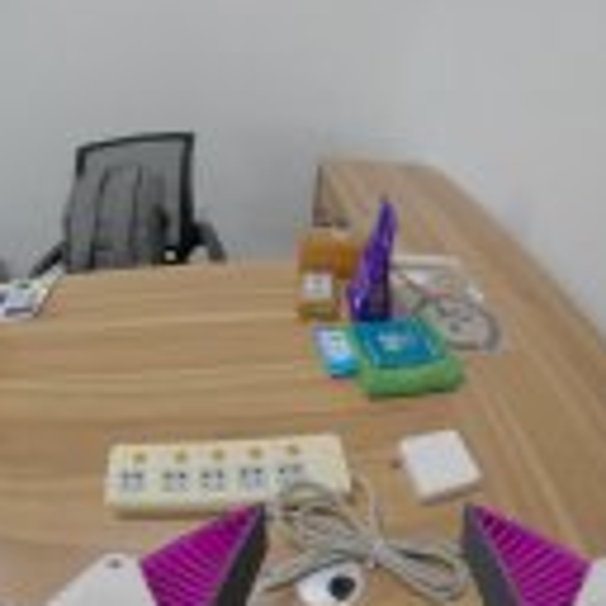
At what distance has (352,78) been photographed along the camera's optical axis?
158.4 centimetres

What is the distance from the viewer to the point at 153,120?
1546mm

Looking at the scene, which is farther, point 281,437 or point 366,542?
point 281,437

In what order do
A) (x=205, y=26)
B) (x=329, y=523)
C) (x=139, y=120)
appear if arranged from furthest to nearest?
(x=139, y=120)
(x=205, y=26)
(x=329, y=523)

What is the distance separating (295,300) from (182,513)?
0.424 m

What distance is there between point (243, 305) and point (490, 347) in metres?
0.425

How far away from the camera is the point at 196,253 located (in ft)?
6.299

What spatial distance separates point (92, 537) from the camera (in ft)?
1.154

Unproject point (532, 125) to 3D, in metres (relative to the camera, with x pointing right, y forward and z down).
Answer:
(0.595, 0.929, -0.510)

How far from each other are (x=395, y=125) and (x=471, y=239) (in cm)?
98.2

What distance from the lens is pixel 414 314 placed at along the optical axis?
2.307 ft

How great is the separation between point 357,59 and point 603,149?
3.858 ft

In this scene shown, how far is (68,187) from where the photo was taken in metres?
1.612

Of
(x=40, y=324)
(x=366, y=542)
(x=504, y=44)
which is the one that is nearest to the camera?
(x=366, y=542)

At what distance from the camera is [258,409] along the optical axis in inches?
20.50

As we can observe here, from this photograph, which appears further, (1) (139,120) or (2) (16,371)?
(1) (139,120)

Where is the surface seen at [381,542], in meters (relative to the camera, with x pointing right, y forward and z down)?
(0.069, 0.348, 0.230)

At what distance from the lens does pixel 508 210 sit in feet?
3.560

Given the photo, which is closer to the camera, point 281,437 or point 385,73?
point 281,437

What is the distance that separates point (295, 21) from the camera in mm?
1401

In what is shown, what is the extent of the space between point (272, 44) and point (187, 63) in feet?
1.145

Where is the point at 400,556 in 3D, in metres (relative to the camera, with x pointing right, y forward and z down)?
(0.086, 0.336, 0.241)

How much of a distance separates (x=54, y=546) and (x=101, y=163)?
3.761ft
